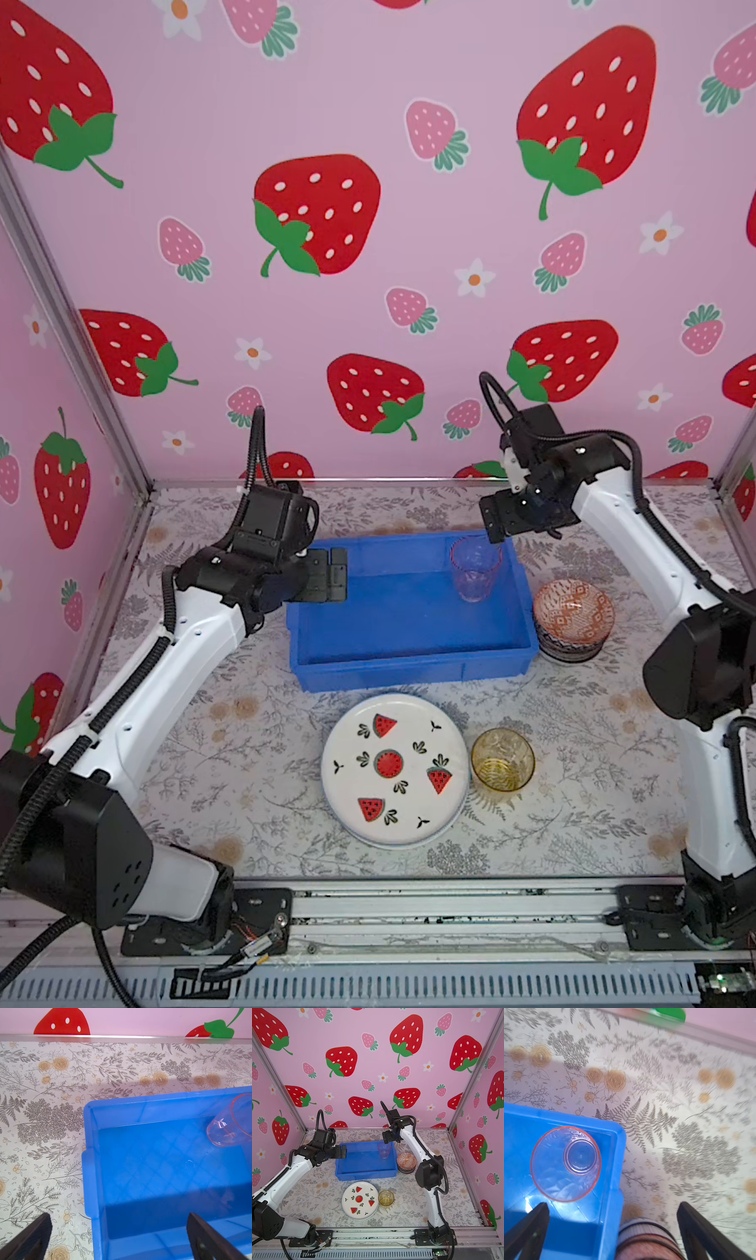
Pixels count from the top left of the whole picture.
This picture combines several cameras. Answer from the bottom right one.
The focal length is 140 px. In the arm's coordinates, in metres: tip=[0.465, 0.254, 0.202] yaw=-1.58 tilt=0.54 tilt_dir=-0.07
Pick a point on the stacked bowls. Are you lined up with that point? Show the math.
Stacked bowls: pixel (645, 1234)
Going straight down, the gripper lands at: (609, 1180)
Gap right in the image ≈ 0.048 m
Gap up in the image ≈ -0.073 m
Image right, in the arm's axes = (cos(yaw), sin(yaw)) = (cos(-1.58), sin(-1.58)) = (-0.009, -1.000)
Image up, in the arm's axes = (-sin(yaw), cos(yaw)) = (1.000, -0.009)
Move = gap right · image right + gap up · image up = 0.048 · (-0.009, -1.000) + (-0.073) · (1.000, -0.009) = (-0.073, -0.047) m
Target = tip + move = (0.465, 0.254) + (-0.073, -0.047) = (0.392, 0.207) m
Length of the move = √((-0.073)² + (-0.047)²) = 0.087 m
Lined up (within 0.02 m)? 0.087 ≥ 0.02, so no
